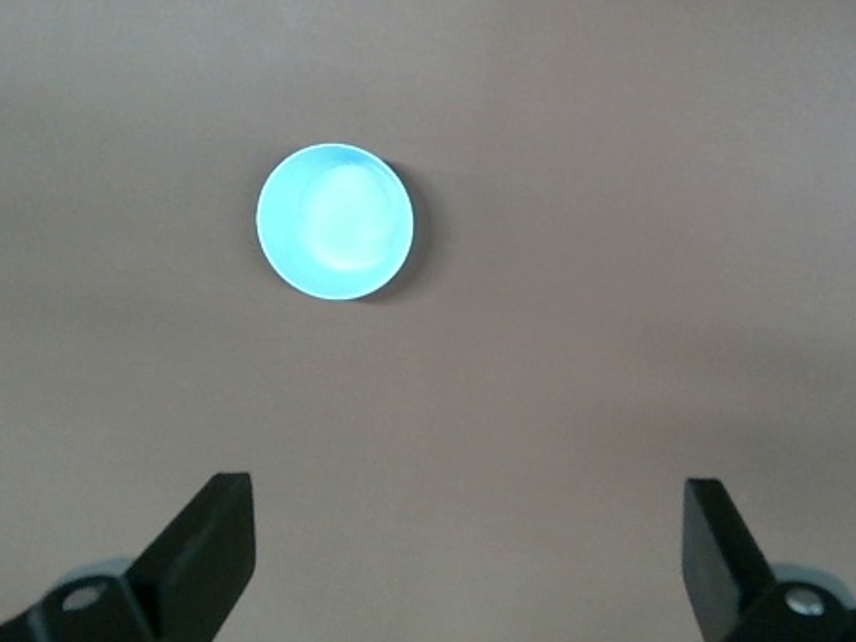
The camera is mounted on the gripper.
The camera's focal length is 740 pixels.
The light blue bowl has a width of 12 centimetres.
